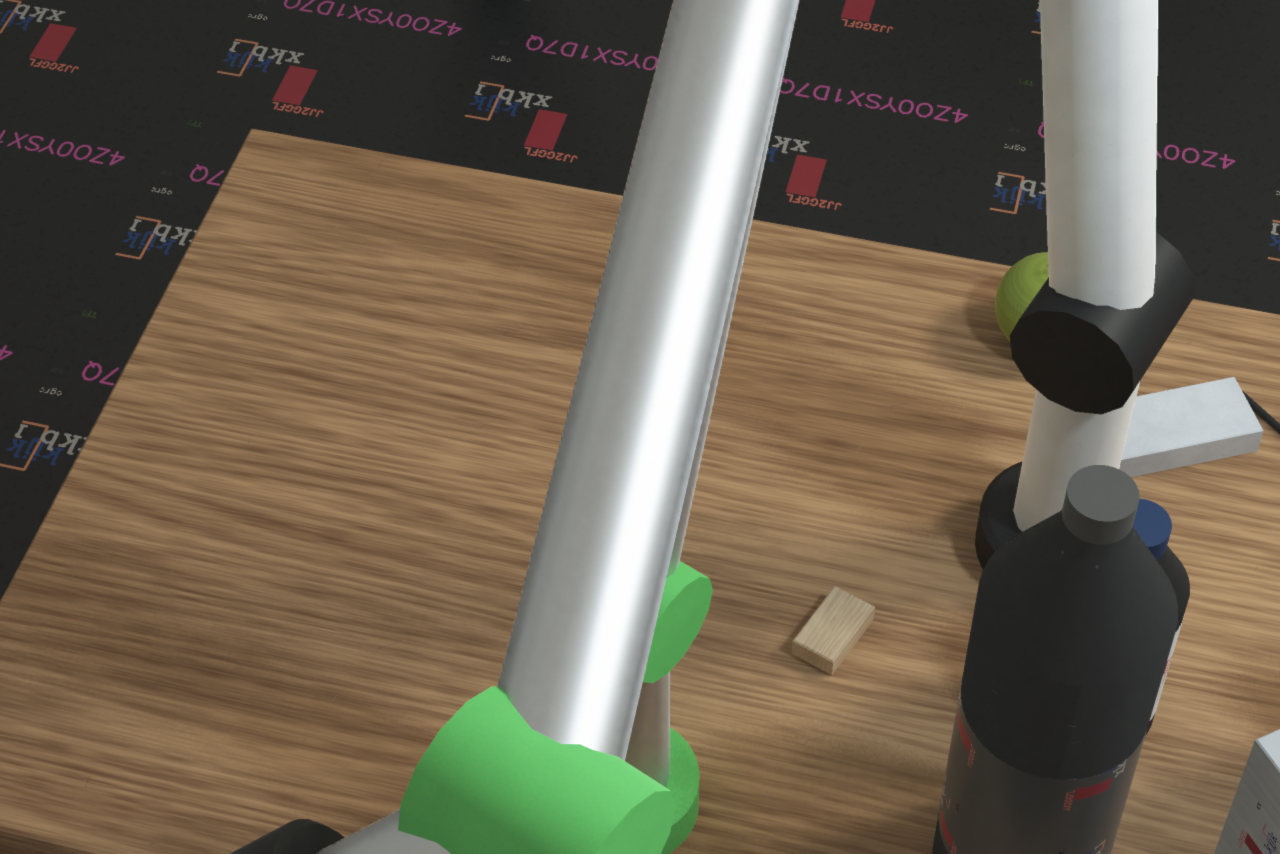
Judging by eye, the box at (1189,427) is 1.38 m from the camera.
Looking through the camera, the bottle at (1058,680) is about 1.02 m away.
Measured from the camera, the farther of the spot at (1198,289) and the block at (833,630) is the spot at (1198,289).
The distance between the lens and the spot at (537,617) is 0.72 m.
The spot at (1189,419) appears at a camera distance of 1.39 m.
In this image, the depth of the spot at (132,603) is roughly 1.33 m.
Seen from the camera, of the spot at (947,676) and the spot at (688,638) the further one is the spot at (947,676).
